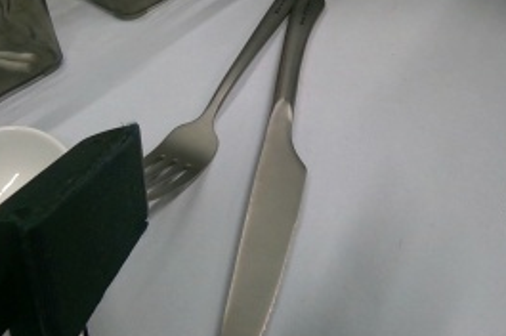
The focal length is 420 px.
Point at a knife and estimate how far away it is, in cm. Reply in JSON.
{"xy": [275, 193], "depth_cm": 16.9}
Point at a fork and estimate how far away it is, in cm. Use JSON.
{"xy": [178, 159], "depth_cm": 17.4}
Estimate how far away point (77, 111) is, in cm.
18.8
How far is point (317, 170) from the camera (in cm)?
18.2
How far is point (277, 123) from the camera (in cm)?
19.5
